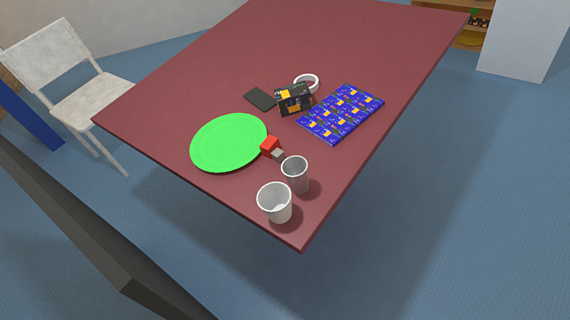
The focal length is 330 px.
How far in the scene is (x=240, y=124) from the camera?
1159 millimetres

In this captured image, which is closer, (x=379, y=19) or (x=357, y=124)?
(x=357, y=124)

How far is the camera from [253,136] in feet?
3.634

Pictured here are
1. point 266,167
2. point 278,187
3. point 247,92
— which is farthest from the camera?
point 247,92

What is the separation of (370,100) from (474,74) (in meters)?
1.527

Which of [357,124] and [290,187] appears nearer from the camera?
[290,187]

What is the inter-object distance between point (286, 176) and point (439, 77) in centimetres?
184.4

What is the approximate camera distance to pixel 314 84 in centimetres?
119.8

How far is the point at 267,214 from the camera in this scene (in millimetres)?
841

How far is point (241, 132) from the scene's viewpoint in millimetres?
1137

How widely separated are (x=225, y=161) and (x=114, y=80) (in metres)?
1.493

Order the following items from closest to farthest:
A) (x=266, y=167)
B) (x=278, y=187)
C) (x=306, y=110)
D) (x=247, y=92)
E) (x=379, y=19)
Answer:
(x=278, y=187) → (x=266, y=167) → (x=306, y=110) → (x=247, y=92) → (x=379, y=19)

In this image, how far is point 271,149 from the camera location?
1.022 metres

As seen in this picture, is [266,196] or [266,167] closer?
[266,196]

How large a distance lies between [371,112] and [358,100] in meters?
0.071

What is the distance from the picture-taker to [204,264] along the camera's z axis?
5.562ft

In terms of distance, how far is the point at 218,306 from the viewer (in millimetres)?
1546

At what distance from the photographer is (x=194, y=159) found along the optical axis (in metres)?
1.080

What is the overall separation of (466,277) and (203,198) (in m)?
1.411

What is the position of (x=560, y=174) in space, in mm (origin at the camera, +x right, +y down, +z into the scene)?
(1371, 71, 1645)

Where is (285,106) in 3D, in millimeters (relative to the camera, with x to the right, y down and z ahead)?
(1, -182, 1116)

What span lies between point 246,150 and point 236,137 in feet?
0.262

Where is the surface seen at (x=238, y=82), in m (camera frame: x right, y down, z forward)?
(-0.189, -0.315, 1.336)
